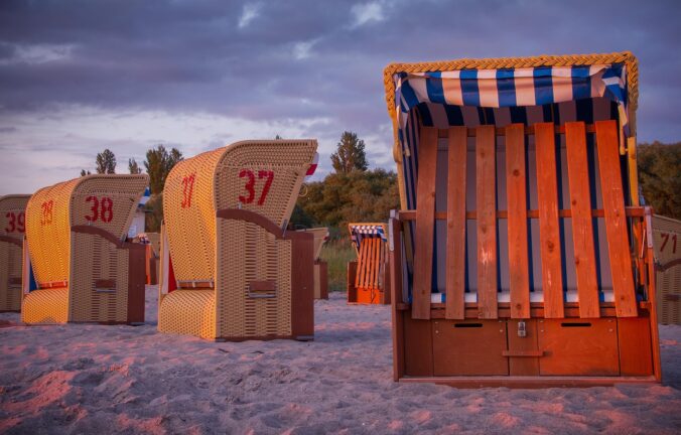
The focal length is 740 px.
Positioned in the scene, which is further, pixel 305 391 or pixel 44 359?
pixel 44 359

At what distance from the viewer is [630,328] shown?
493cm

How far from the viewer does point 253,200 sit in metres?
7.73

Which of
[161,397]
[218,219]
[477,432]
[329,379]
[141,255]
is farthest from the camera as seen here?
[141,255]

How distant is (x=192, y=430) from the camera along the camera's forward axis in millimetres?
3760

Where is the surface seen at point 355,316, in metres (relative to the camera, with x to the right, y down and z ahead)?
(0.24, 1.65, 12.25)

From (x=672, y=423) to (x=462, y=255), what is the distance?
187 cm

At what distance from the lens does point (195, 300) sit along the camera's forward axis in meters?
8.08

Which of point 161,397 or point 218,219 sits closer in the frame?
point 161,397

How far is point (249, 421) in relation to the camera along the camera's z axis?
3938mm

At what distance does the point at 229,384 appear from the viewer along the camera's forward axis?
5137mm

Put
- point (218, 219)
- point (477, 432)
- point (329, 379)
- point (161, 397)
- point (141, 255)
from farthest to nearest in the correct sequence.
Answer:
point (141, 255) → point (218, 219) → point (329, 379) → point (161, 397) → point (477, 432)

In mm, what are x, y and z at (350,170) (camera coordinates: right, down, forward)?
(631, -3090, 48688)

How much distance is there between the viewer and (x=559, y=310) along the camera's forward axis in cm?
496

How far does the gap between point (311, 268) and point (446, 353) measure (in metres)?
3.12

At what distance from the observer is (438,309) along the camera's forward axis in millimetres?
5145

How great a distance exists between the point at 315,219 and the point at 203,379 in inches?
1544

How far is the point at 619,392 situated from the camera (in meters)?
4.53

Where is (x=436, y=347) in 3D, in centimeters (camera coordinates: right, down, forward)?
(67, 91, 513)

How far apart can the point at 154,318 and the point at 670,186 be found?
29.2 m

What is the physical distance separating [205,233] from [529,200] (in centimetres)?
364

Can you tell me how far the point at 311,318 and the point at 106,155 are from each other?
46020 mm

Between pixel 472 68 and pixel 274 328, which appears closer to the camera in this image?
pixel 472 68
